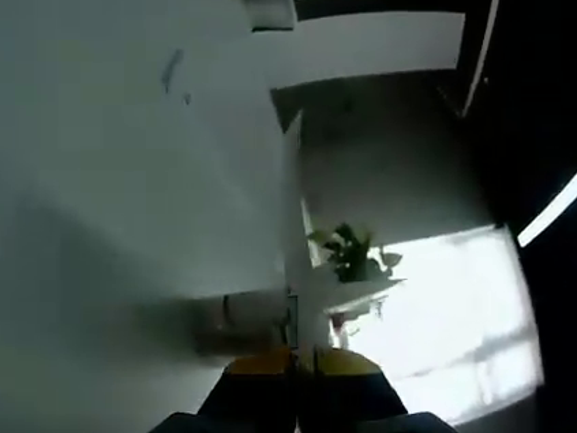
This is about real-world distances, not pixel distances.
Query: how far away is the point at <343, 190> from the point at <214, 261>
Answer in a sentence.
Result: The point at <214, 261> and the point at <343, 190> sit about 256.7 cm from each other.
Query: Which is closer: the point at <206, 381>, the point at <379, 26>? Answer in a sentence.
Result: Between the point at <379, 26> and the point at <206, 381>, the nearer to the camera turns out to be the point at <206, 381>.
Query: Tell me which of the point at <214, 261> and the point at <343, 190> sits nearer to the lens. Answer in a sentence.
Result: Of the point at <214, 261> and the point at <343, 190>, nearest the camera position is the point at <214, 261>.
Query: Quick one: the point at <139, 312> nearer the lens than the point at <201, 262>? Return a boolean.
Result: true
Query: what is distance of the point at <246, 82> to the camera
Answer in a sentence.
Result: The estimated depth of the point at <246, 82> from the camera is 59.7 cm.
